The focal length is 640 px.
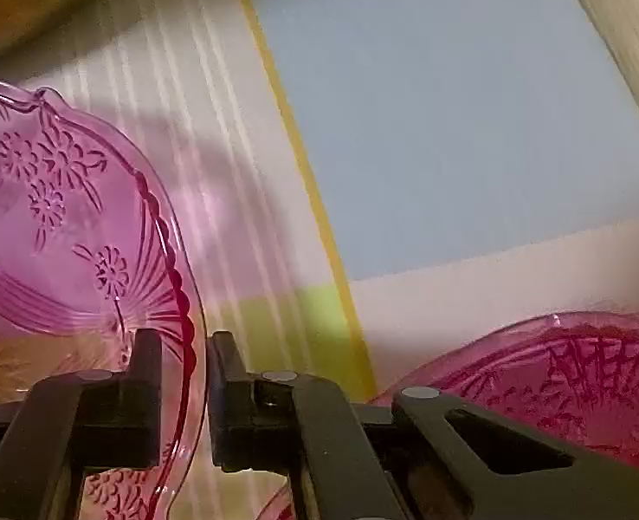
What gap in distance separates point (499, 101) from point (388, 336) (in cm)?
8.6

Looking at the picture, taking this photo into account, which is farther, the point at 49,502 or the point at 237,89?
the point at 237,89

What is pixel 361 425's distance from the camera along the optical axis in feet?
0.28

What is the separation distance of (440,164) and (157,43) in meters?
0.11

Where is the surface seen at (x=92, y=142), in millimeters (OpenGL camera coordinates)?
(-62, 32, -170)

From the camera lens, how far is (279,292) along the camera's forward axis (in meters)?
0.20

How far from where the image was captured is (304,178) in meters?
0.21

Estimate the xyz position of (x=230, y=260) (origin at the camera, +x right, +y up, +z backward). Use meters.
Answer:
(-0.028, 0.000, -0.202)

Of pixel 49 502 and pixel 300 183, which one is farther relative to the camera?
pixel 300 183

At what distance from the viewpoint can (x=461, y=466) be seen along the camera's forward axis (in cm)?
7.4

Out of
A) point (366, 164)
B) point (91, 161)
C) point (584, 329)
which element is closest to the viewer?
point (584, 329)

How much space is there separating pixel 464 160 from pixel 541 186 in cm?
2.7

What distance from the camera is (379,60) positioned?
8.51 inches

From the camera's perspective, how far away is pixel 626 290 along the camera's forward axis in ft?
0.62

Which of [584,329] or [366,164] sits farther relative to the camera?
[366,164]

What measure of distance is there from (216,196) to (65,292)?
0.191ft

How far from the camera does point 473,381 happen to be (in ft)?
0.47

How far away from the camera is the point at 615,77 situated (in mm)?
208

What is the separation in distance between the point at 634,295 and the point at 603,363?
0.06 meters

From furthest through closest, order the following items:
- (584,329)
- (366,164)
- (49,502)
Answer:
(366,164), (584,329), (49,502)

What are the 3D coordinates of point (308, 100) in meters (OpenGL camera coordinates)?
(-0.003, 0.053, -0.214)

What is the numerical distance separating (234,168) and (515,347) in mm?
112

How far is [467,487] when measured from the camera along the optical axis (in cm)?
7.0
